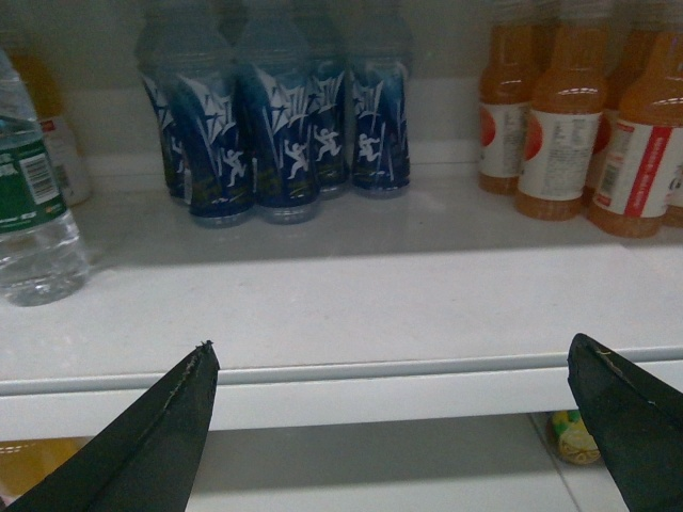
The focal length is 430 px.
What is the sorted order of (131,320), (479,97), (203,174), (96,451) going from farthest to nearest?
1. (479,97)
2. (203,174)
3. (131,320)
4. (96,451)

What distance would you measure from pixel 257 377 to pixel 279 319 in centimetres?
5.1

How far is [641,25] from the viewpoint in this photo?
37.0 cm

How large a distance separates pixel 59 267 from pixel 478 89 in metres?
0.46

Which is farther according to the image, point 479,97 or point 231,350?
point 479,97

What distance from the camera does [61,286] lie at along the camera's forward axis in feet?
1.07

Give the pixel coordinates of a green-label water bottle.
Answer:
[32, 203]

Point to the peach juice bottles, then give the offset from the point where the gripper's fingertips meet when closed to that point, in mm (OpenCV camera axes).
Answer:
[560, 129], offset (179, -149, 285)

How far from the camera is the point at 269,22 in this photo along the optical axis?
368 millimetres

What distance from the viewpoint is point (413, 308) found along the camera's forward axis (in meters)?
0.31

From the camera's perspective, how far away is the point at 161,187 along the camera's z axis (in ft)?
1.75

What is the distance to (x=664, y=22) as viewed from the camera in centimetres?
34.9

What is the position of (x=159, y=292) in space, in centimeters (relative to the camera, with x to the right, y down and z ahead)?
(-15.1, 1.9, 33.7)

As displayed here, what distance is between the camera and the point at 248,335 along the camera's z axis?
289mm

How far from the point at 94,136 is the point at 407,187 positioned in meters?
0.38

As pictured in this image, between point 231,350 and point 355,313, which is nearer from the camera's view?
point 231,350

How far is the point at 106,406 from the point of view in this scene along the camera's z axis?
256mm

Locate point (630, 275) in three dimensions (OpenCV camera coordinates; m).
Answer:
(0.224, 0.005, 0.345)

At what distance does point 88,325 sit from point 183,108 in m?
0.20
